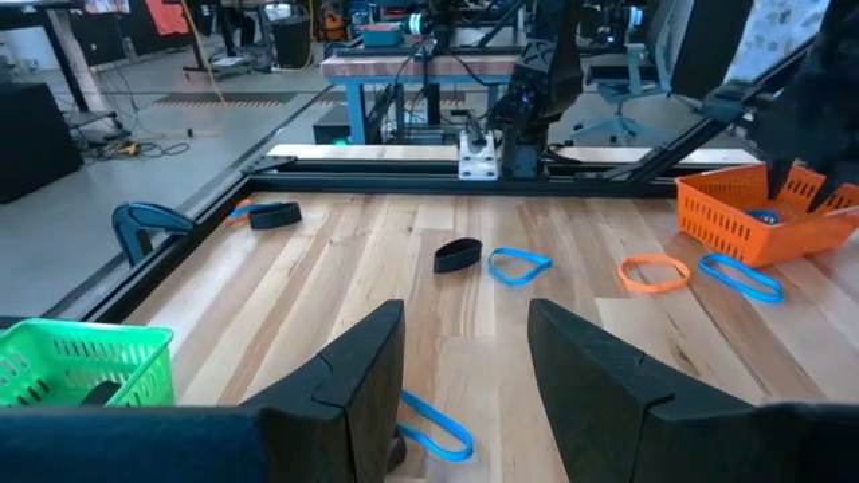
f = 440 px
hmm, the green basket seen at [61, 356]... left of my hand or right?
left
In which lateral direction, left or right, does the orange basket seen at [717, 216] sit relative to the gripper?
right
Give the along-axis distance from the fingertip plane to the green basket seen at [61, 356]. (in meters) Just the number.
0.154
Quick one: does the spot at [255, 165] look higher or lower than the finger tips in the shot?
higher
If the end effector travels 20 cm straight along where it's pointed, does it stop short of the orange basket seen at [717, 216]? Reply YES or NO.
YES
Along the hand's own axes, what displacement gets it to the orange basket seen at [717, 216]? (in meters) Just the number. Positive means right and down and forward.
0.266, 0.062, 0.308
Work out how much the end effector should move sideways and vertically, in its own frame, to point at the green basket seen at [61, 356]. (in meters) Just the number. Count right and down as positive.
-0.265, 0.117
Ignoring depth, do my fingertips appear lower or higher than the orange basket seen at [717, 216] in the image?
lower
